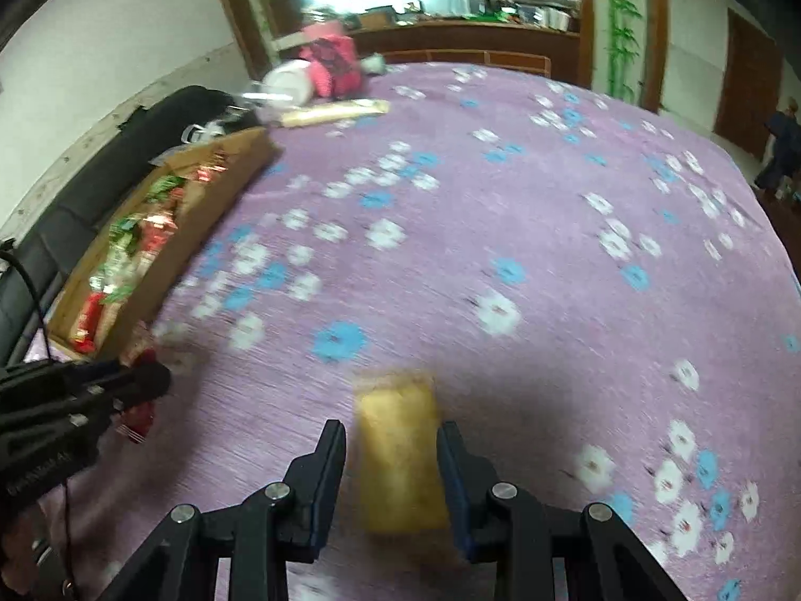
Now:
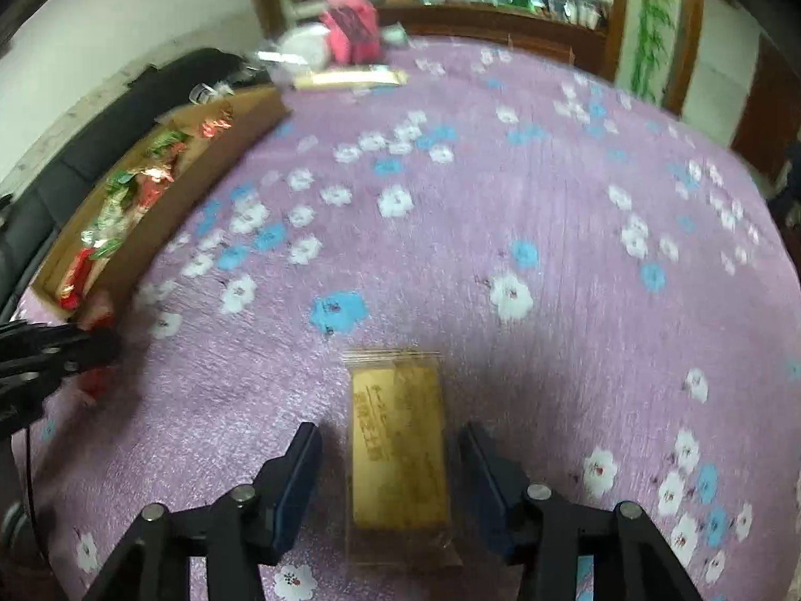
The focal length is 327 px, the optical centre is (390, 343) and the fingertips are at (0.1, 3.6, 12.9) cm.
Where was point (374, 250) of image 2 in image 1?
[368, 281]
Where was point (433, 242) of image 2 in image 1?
[422, 268]
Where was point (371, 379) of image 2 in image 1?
[374, 400]
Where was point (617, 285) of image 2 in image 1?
[600, 288]
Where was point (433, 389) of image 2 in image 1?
[430, 405]
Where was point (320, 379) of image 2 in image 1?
[327, 404]
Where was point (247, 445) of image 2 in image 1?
[265, 469]
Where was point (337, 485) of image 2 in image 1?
[352, 497]
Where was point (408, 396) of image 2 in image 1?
[408, 413]
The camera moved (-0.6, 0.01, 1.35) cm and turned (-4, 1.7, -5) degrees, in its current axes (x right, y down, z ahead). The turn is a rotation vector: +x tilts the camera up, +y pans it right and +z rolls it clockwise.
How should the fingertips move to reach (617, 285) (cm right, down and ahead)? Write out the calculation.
Same point in image 1: (600, 288)
Lens distortion: too large to triangulate
Estimated depth ≈ 14.9 cm
Right of the camera ≈ 12.7 cm
Down from the camera ≈ -3.3 cm
From the fingertips = (right, down, depth) - fingertips = (12.7, -3.3, 14.9) - (0.1, 3.6, 12.9) = (12.6, -6.9, 2.0) cm
Between the fingers? no
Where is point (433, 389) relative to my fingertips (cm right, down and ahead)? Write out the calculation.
Same point in image 1: (430, 405)
Lens distortion: small
Corrected for the turn = (430, 405) rotated by (4, -1.7, 5) degrees = (415, 384)
Parallax in x = 415 - 433 = -18 px
Pixels from centre = 415 - 390 = 25 px
Depth = (focal length * move right - pixels from centre * move ahead) / parallax = (327 * (-0.6) - 25 * 1.35) / (-18) = (-196.2 - 33.75) / (-18) = -229.95 / (-18) = 12.8 cm
Right of the camera = (x - centre x) * depth / focal length = (433 - 390) * 12.8 / 327 = 1.7 cm
Down from the camera = (y - centre y) * depth / focal length = (389 - 343) * 12.8 / 327 = 1.8 cm
From the fingertips = (right, down, depth) - fingertips = (1.7, 1.8, 12.8) - (0.1, 3.6, 12.9) = (1.6, -1.8, -0.1) cm
Between the fingers? no
